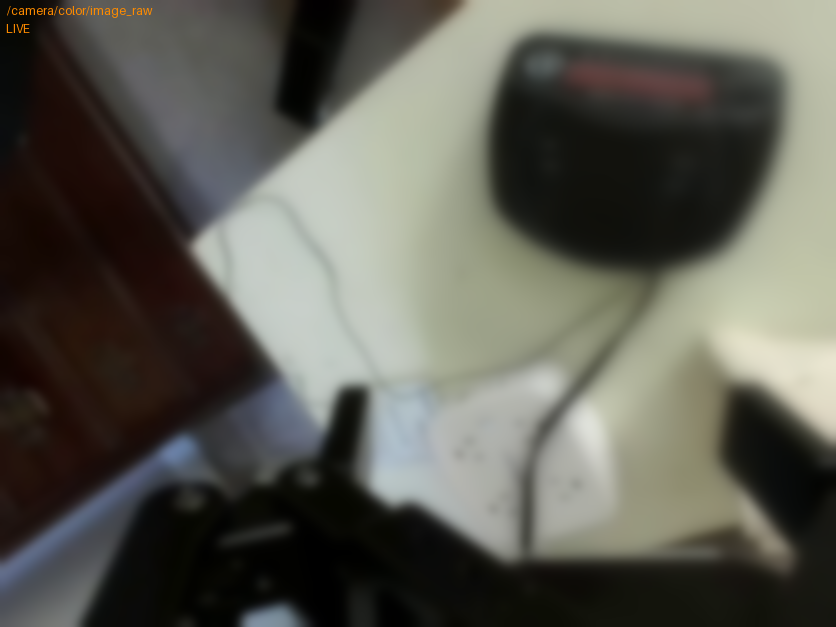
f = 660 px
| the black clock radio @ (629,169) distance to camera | 31.2cm |
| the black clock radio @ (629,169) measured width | 13.4cm |
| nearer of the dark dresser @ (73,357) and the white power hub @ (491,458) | the white power hub |
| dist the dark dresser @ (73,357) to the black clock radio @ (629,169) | 112.7cm |
